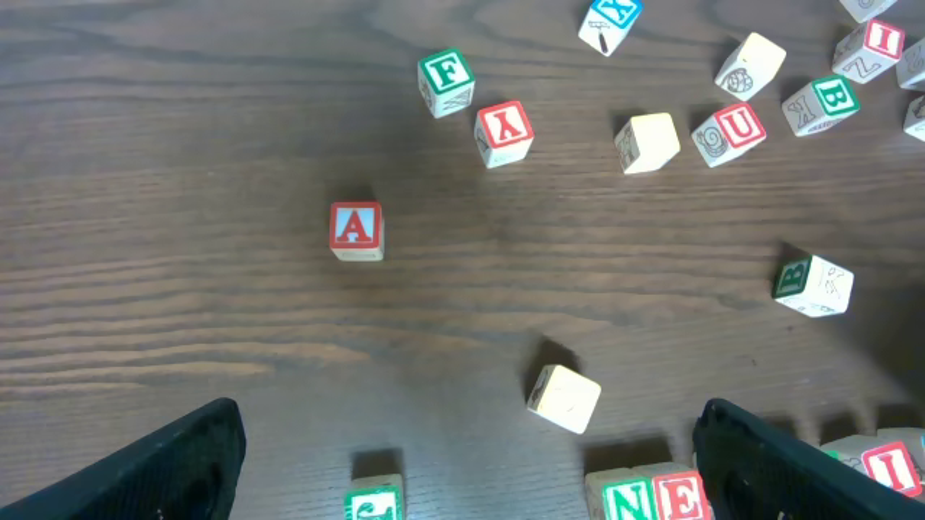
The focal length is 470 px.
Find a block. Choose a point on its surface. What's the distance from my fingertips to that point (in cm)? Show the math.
Where the fingertips would meet: pixel (460, 426), depth ≈ 9.5 cm
Block: pixel (567, 392), depth ≈ 27.3 cm
Ahead = object depth − fingertip depth = 27.3 − 9.5 = 17.8 cm
Right of the fingertips ≈ 6.0 cm
Down from the fingertips ≈ 4.3 cm
Straight-line distance = √(ahead² + right² + down²) = √(17.8² + 6.0² + 4.3²) = 19.3 cm
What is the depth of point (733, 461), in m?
0.079
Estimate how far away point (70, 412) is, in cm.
27.5
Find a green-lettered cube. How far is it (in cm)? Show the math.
Position in the image: (814, 282)
Opposite edges: (802, 313), (826, 262)
Size in the image = √((826 − 802)² + (313 − 262)²) = 56 px
True size ≈ 3.8 cm
Distance from the camera = focal length × true size ÷ size in the image = 470 × 3.8 ÷ 56 = 31.9 cm
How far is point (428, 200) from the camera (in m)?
0.327
